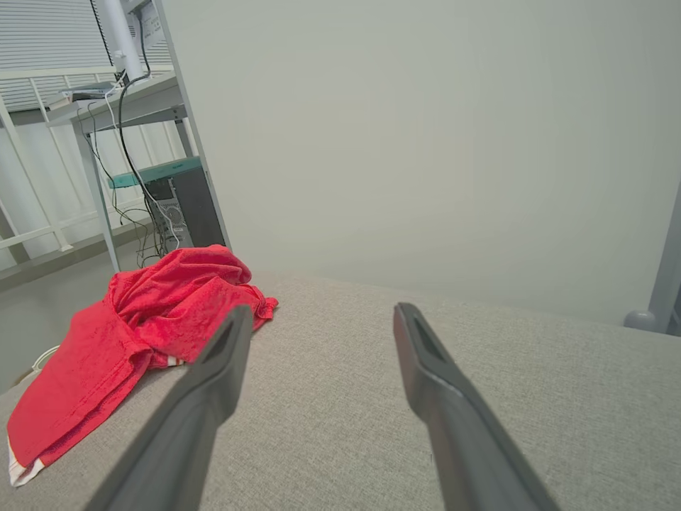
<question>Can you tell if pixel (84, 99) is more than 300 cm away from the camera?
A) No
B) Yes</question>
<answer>A</answer>
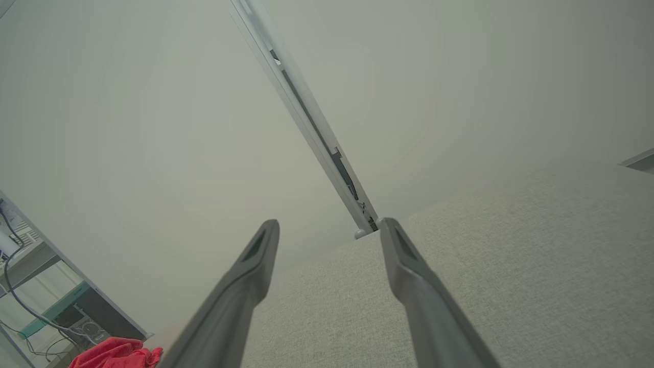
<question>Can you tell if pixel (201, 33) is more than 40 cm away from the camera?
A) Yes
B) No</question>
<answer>A</answer>
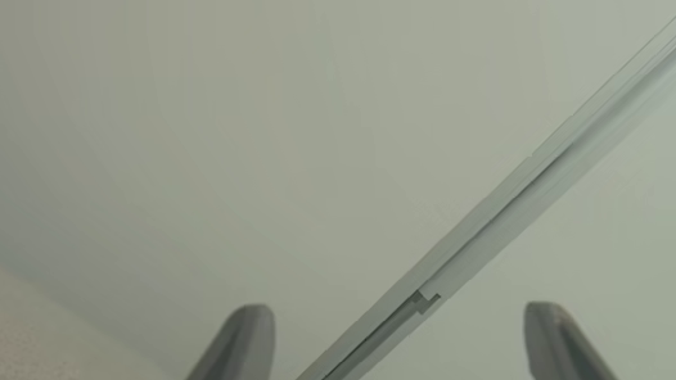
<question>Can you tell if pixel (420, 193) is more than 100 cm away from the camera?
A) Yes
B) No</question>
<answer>B</answer>
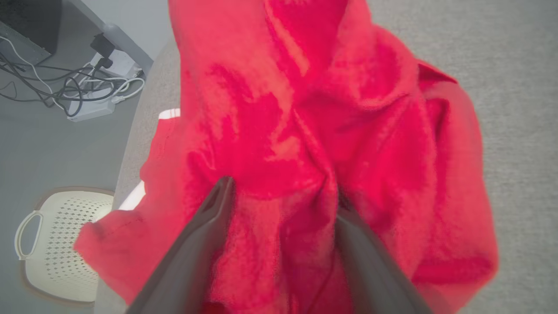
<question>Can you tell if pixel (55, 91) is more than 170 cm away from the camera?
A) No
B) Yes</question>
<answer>A</answer>
